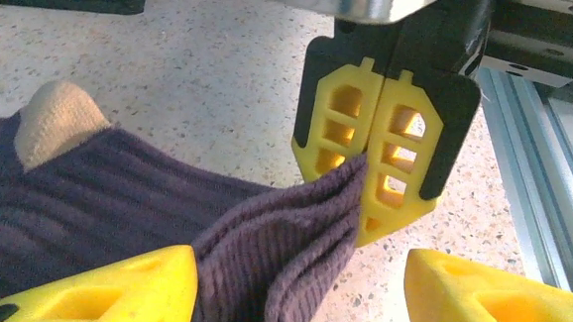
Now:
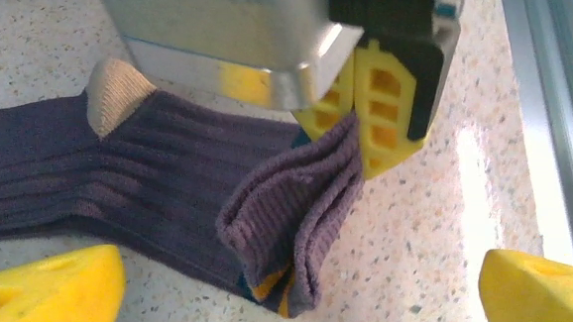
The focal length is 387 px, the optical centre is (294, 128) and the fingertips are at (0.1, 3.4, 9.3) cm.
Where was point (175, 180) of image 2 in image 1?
[116, 234]
